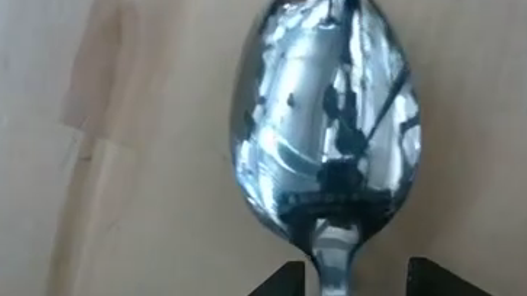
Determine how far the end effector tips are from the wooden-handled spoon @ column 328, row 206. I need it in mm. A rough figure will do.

23 mm

